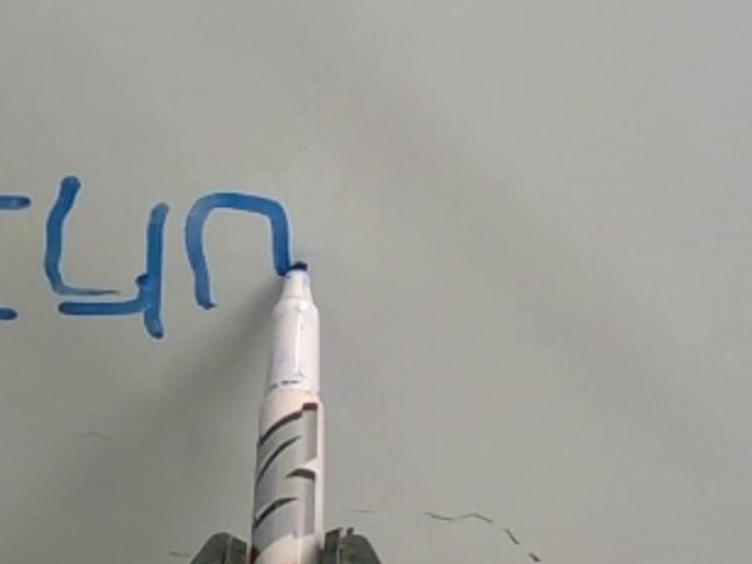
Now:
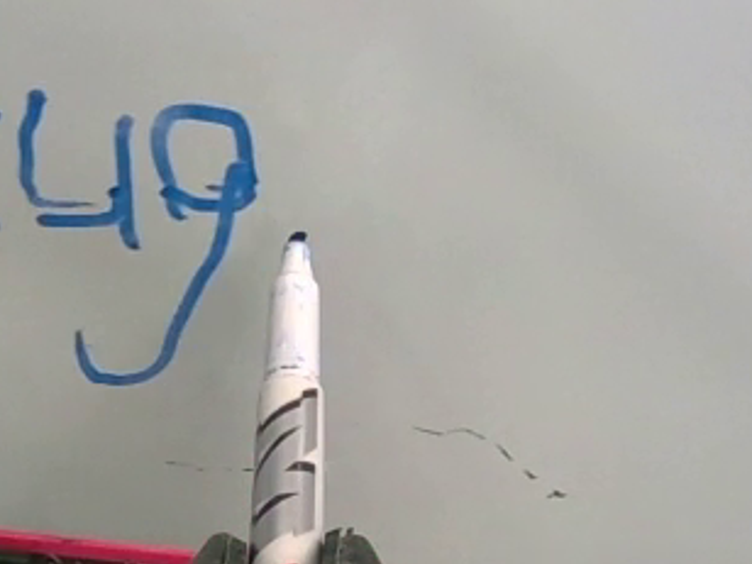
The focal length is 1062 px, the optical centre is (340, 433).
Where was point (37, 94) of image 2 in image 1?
[72, 180]
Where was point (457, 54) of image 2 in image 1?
[499, 149]
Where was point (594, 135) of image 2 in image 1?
[623, 228]
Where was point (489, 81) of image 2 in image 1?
[527, 176]
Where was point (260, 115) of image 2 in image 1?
[296, 205]
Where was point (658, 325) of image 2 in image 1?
[668, 410]
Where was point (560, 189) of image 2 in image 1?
[586, 279]
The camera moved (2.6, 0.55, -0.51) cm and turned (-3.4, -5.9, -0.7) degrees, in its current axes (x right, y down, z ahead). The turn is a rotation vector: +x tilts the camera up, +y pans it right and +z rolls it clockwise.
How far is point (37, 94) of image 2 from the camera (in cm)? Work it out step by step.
Same point in image 1: (72, 180)
Lens distortion: small
Without the rotation = (72, 180) rotated by (3.4, 5.9, 0.7) degrees = (186, 116)
Shift in x = 186 − 37 = 149 px
Pixels from centre = 186 − 340 = -154 px
Depth = (focal length × move right − pixels from centre × move ahead) ÷ shift = (1062 × 2.6 − (-154) × (-0.51)) ÷ 149 = (2761.2 − 78.54) ÷ 149 = 2682.66 ÷ 149 = 18.0 cm
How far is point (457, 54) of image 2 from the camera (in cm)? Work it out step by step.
Same point in image 1: (499, 149)
Lens distortion: small
Without the rotation = (499, 149) rotated by (3.4, 5.9, 0.7) degrees = (621, 76)
Shift in x = 621 − 457 = 164 px
Pixels from centre = 621 − 340 = 281 px
Depth = (focal length × move right − pixels from centre × move ahead) ÷ shift = (1062 × 2.6 − 281 × (-0.51)) ÷ 164 = (2761.2 − (-143.31)) ÷ 164 = 2904.51 ÷ 164 = 17.7 cm
